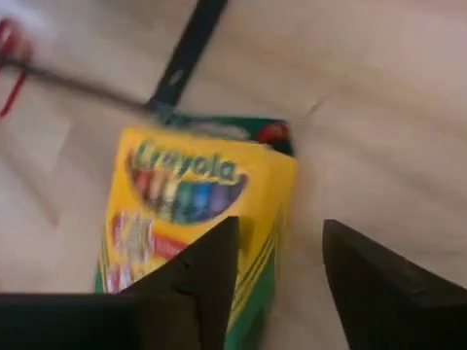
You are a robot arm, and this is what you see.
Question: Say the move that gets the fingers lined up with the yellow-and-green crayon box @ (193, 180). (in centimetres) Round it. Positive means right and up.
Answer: [-3, +1]

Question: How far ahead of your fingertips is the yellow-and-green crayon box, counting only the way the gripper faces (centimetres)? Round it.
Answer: 1

